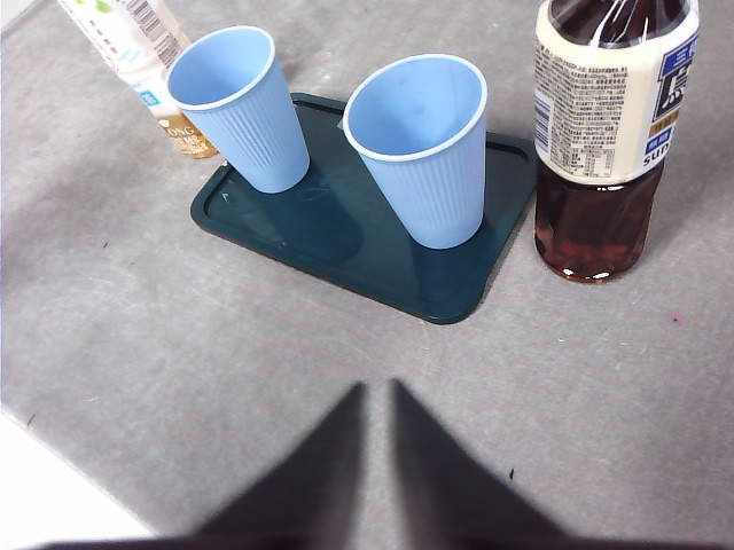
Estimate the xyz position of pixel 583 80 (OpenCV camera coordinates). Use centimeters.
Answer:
(7.8, -7.3, 19.5)

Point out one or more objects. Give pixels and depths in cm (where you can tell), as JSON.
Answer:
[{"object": "cup", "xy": [422, 149]}, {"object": "dark tea bottle", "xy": [603, 125], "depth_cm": 20.7}]

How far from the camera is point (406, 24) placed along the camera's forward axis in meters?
0.52

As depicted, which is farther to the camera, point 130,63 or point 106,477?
point 130,63

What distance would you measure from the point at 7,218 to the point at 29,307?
13.6cm

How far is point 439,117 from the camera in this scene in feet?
1.12

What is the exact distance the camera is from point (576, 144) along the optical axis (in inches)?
8.73

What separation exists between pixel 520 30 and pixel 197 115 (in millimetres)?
296

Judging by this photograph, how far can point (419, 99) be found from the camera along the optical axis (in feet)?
1.10

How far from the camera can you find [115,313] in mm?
423

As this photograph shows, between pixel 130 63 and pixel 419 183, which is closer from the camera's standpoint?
pixel 419 183

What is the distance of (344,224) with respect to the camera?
40.2 centimetres

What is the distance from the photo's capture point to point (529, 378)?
309mm

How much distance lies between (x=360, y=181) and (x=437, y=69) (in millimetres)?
125

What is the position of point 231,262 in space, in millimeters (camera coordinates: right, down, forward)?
(-117, -8, 417)

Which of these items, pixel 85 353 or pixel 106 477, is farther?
pixel 85 353

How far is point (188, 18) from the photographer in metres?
0.64

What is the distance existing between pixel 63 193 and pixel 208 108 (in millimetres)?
272
